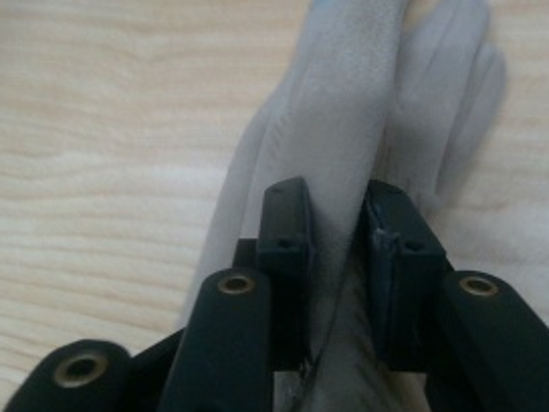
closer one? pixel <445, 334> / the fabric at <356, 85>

Pixel <445, 334>

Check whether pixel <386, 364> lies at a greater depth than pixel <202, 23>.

No

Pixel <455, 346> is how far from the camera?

6.1 cm

